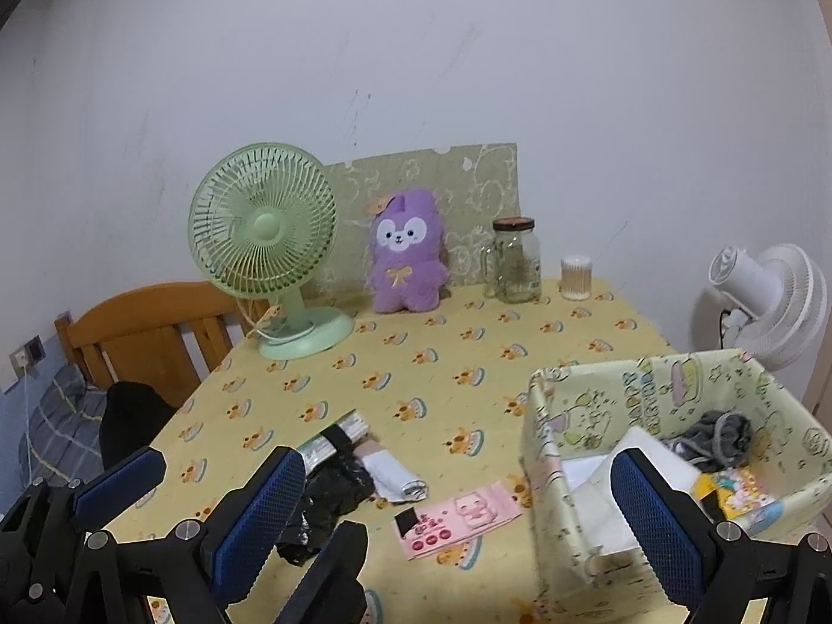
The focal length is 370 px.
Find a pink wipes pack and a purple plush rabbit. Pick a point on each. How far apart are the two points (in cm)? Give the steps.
Pink wipes pack: at (428, 529), depth ≈ 25.4 cm
Purple plush rabbit: at (407, 277), depth ≈ 63.0 cm
Difference across the image ≈ 26.4 cm
Depth difference = 63.0 - 25.4 = 37.6 cm
Distance = sqrt(difference across the image^2 + depth difference^2) = sqrt(26.4^2 + 37.6^2) = 45.9 cm
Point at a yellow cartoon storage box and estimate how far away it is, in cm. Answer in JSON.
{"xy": [581, 410], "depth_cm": 26.9}
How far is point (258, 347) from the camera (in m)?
0.597
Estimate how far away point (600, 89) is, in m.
0.570
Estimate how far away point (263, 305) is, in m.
0.749
